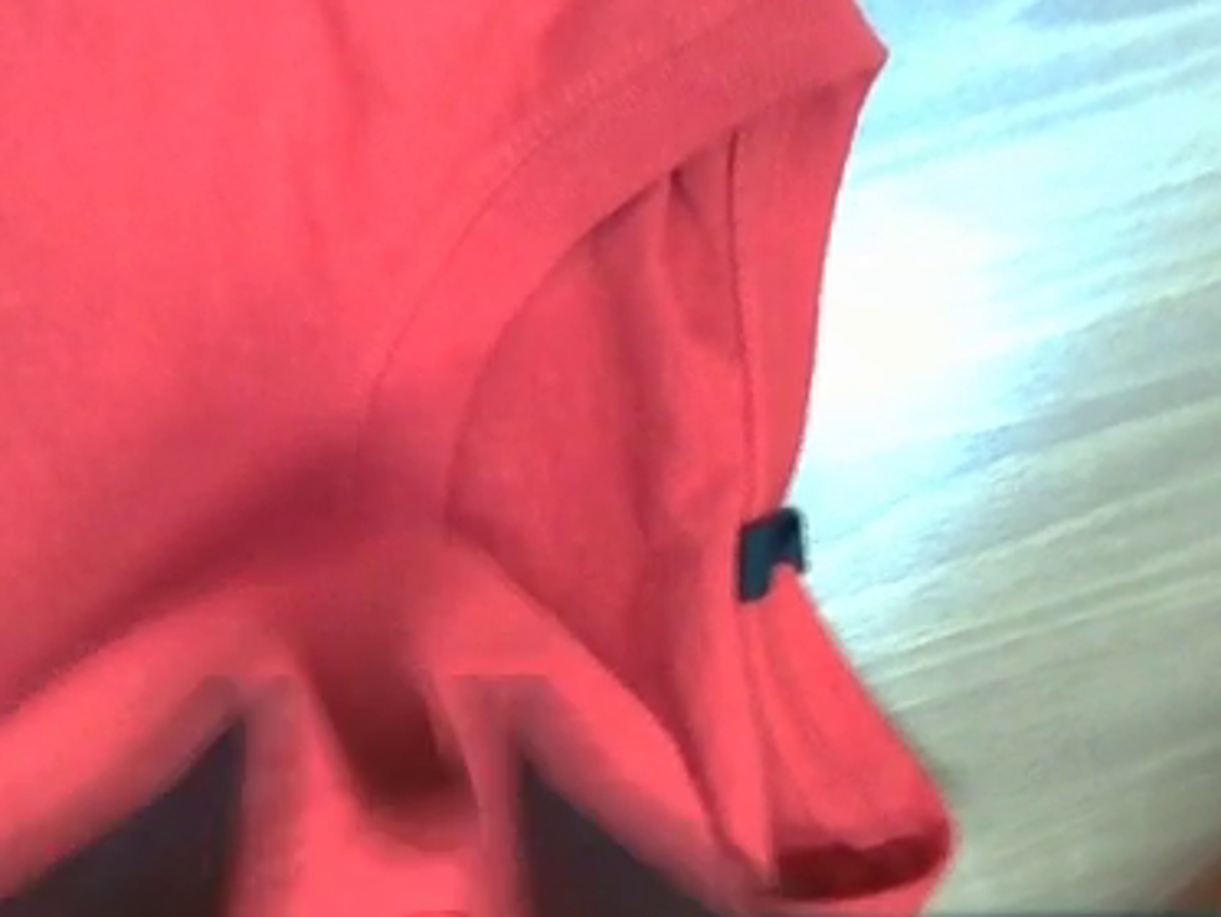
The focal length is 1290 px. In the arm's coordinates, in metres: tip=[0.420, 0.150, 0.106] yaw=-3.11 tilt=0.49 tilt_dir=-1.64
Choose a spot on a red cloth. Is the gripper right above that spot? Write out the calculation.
Red cloth: pixel (54, 260)
Where the gripper would land: (358, 460)
Error right in the image ≈ -0.050 m
Error up in the image ≈ 0.037 m
Image right, in the arm's axes = (cos(yaw), sin(yaw)) = (cos(-3.11), sin(-3.11)) = (-1.000, -0.032)
Image up, in the arm's axes = (-sin(yaw), cos(yaw)) = (0.032, -1.000)
Move = error right · image right + error up · image up = -0.050 · (-1.000, -0.032) + 0.037 · (0.032, -1.000) = (0.051, -0.035) m
New position = tip + move = (0.420, 0.150) + (0.051, -0.035) = (0.471, 0.115) m
Distance to move = √(0.051² + (-0.035)²) = 0.062 m
Lined up (within 0.02 m)? 0.062 ≥ 0.02, so no
